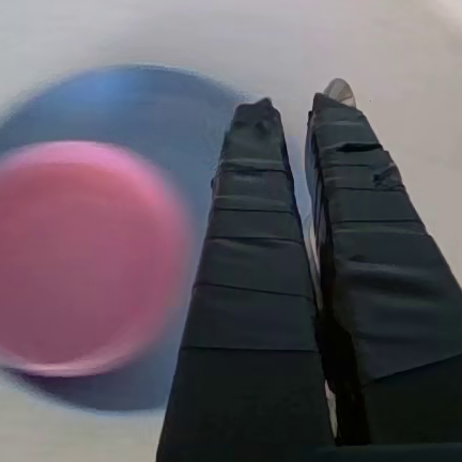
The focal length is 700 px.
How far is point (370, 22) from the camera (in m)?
0.48
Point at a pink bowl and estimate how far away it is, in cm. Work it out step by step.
Pixel: (68, 247)
Edge pixels: (57, 375), (78, 141)
Span in the image = √((78 − 57)² + (375 − 141)²) = 235 px
Real span ≈ 11.9 cm
Depth = focal length × real span ÷ span in the image = 700 × 11.9 ÷ 235 = 35.4 cm
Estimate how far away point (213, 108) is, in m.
0.42
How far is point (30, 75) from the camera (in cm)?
43.9
